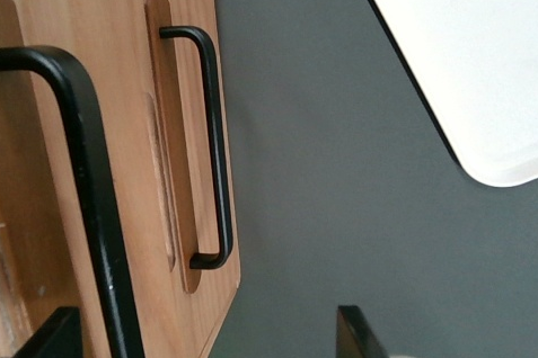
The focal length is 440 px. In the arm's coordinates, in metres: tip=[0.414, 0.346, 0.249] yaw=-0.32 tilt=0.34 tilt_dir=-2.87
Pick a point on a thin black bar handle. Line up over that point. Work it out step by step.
Thin black bar handle: at (70, 82)
Where the gripper would land: (303, 136)
Offset right in the picture ≈ -0.035 m
Offset up in the picture ≈ 0.082 m
Picture right, in the arm's axes = (cos(yaw), sin(yaw)) = (cos(-0.32), sin(-0.32)) = (0.949, -0.315)
Picture up, in the arm's axes = (-sin(yaw), cos(yaw)) = (0.315, 0.949)
Move = offset right × picture right + offset up × picture up = -0.035 × (0.949, -0.315) + 0.082 × (0.315, 0.949) = (-0.007, 0.089) m
Goal = tip + move = (0.414, 0.346) + (-0.007, 0.089) = (0.407, 0.435) m
Distance to move = √((-0.007)² + 0.089²) = 0.089 m
Lined up to begin with (within 0.02 m)? 0.089 ≥ 0.02, so no
